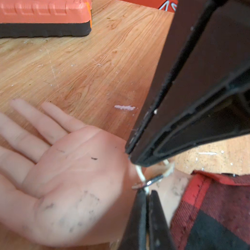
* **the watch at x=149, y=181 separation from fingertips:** 0.9 centimetres
